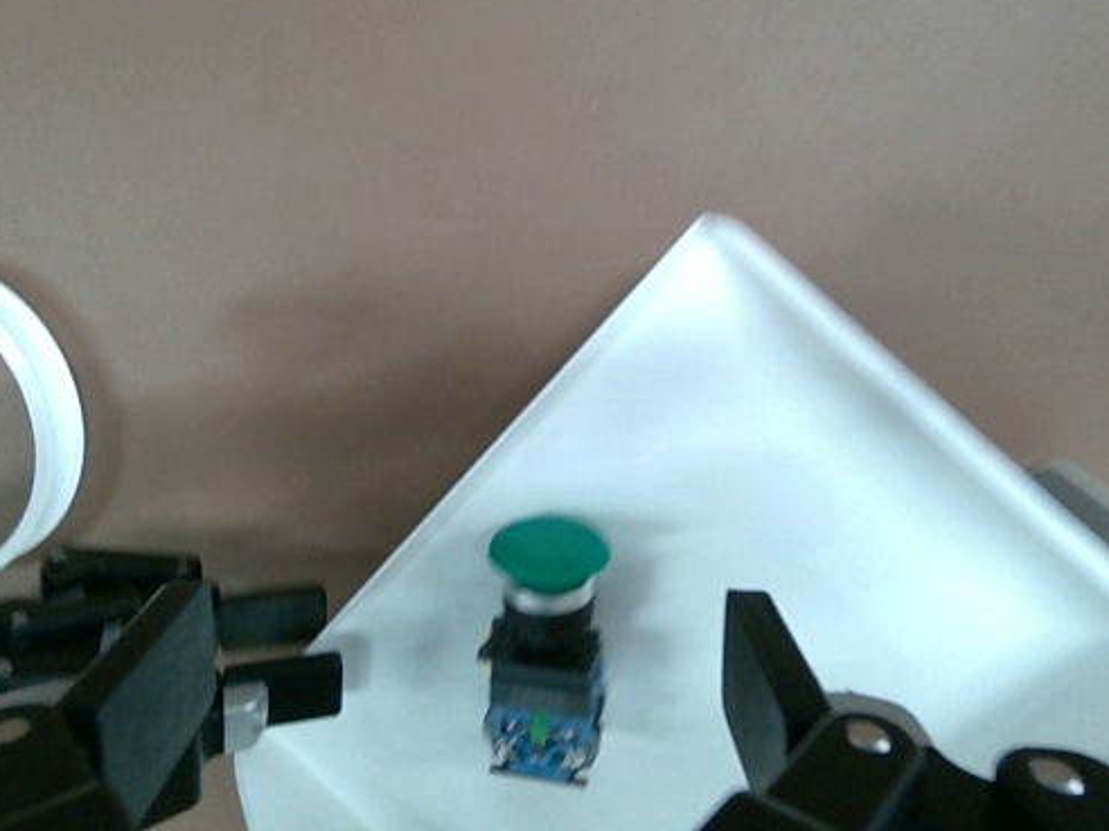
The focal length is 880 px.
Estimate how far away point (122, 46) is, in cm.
38.3
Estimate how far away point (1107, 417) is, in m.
0.330
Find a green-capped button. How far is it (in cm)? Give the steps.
Location: (551, 555)
Opposite edges: (490, 555), (609, 555)
Apparent size = 609 - 490 = 119 px
Real size ≈ 3.9 cm
Distance = focal length × real size / apparent size = 880 × 3.9 / 119 = 28.8 cm
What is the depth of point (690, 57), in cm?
33.9
